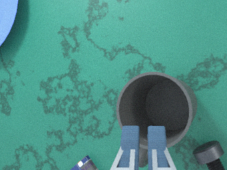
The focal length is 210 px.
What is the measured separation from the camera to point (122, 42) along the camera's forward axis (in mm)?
346

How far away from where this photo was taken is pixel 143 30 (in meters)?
0.33

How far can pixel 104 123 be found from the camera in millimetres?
354

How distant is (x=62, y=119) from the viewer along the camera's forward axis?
1.275ft

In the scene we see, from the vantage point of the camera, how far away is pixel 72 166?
377 mm

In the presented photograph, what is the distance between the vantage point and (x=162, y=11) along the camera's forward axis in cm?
31.8
